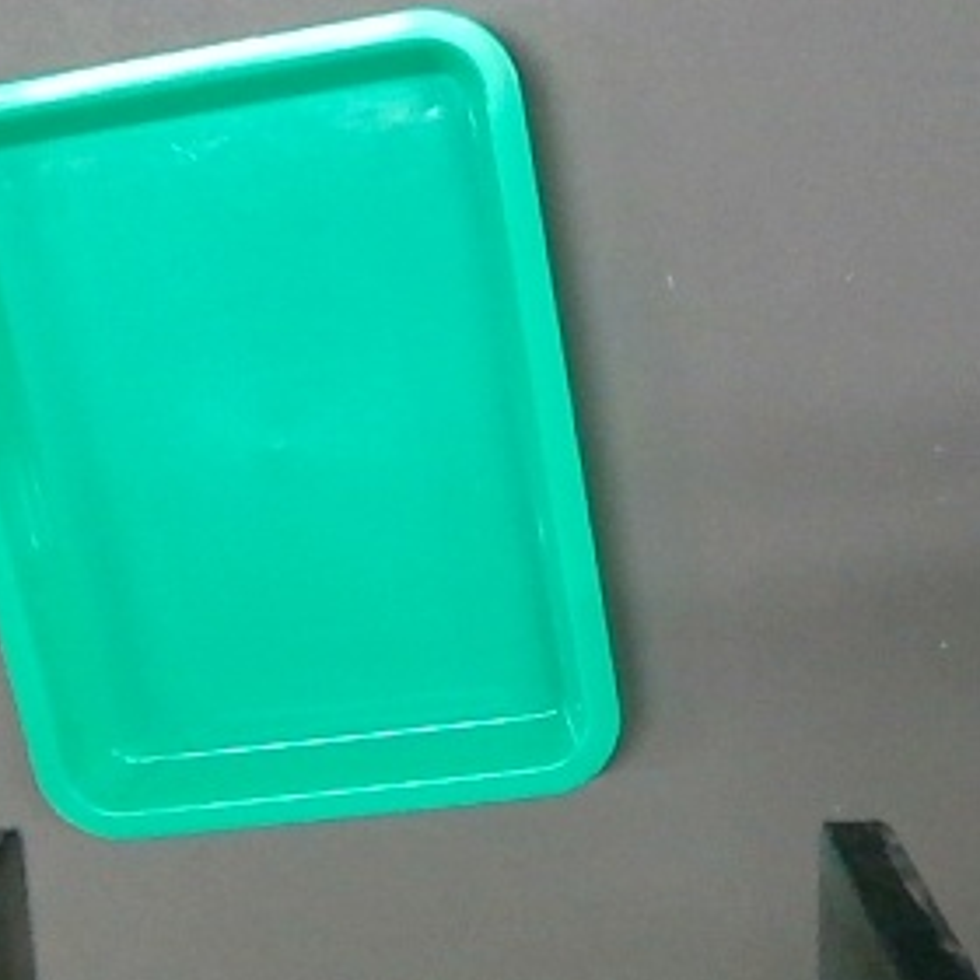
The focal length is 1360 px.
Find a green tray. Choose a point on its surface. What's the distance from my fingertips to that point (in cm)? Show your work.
Where the fingertips would meet: pixel (429, 916), depth: about 16.4 cm
Green tray: pixel (236, 309), depth: about 57.7 cm
Ahead = object depth - fingertip depth = 57.7 - 16.4 = 41.3 cm
Right of the fingertips: about -10.8 cm
Down from the fingertips: about -10.2 cm
Straight-line distance = sqrt(ahead^2 + right^2 + down^2) = sqrt(41.3^2 + (-10.8)^2 + (-10.2)^2) = 43.9 cm
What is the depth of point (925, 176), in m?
0.541
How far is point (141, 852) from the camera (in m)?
0.638
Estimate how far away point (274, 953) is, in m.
0.642
